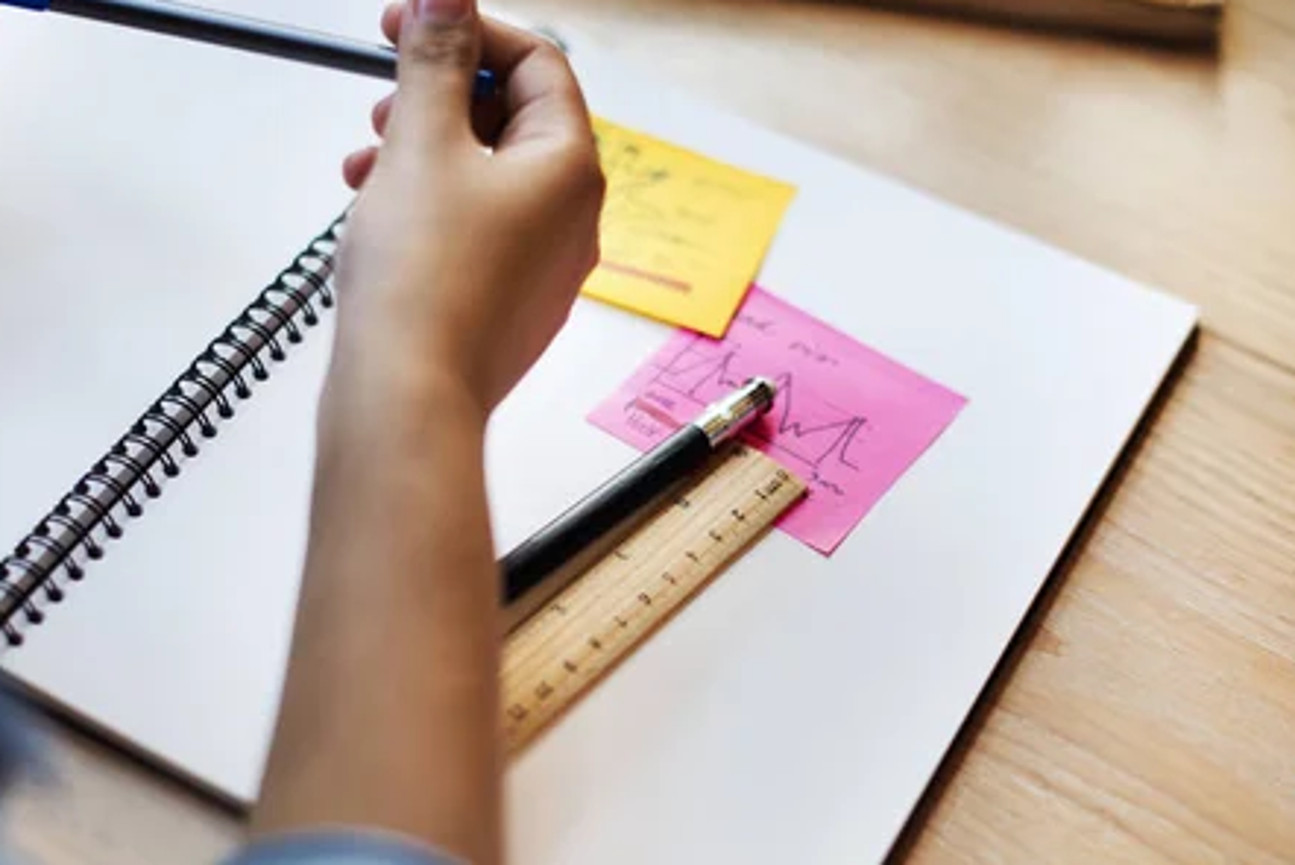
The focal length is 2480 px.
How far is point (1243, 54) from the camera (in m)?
0.710
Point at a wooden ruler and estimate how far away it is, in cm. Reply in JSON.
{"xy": [637, 587], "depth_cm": 56.0}
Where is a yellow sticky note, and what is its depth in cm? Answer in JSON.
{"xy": [681, 230], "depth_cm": 63.4}
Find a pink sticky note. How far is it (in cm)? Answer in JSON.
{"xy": [810, 411], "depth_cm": 60.4}
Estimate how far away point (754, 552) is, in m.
0.573
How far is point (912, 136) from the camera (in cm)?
67.4
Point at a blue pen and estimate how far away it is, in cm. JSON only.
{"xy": [165, 19], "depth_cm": 58.9}
